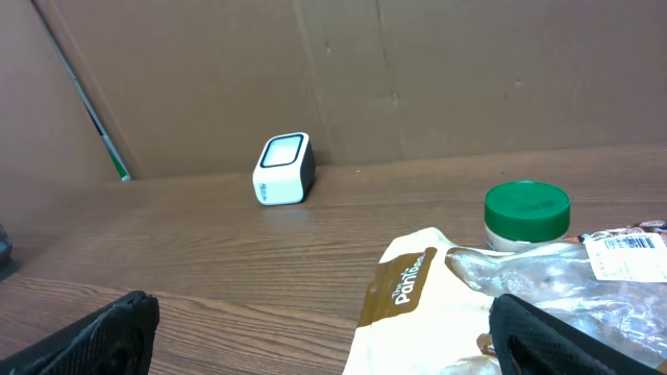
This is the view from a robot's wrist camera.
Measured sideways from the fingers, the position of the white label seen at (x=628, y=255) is 0.188 metres to the right.
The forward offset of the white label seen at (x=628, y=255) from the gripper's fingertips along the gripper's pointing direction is 0.104 metres.
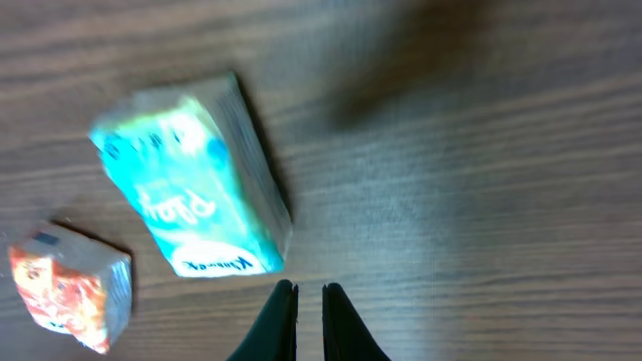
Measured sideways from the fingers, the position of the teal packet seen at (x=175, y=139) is 0.042 metres to the left.
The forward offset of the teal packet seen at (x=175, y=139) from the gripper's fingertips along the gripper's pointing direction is 0.019 metres.
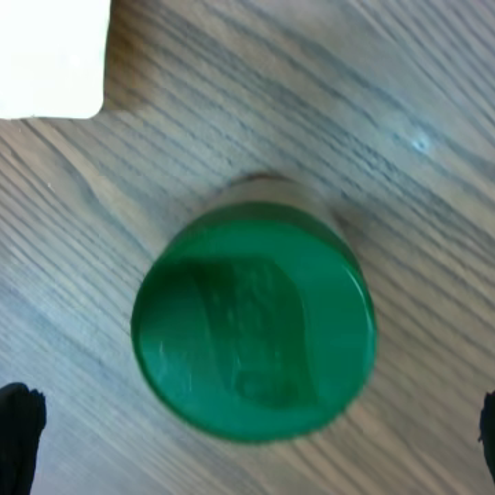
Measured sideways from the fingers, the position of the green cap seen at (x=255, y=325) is 0.004 metres to the left.
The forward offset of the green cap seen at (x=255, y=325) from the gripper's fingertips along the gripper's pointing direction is 0.023 metres.
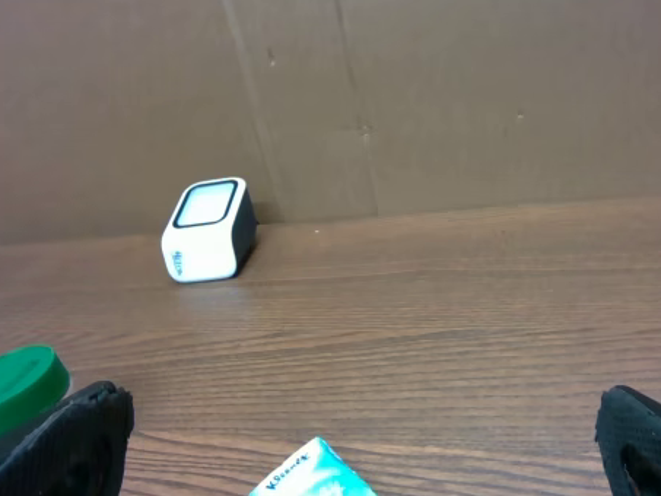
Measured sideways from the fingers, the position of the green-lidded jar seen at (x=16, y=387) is 0.229 metres to the left.
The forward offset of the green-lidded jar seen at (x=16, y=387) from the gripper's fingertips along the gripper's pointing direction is 0.158 metres.
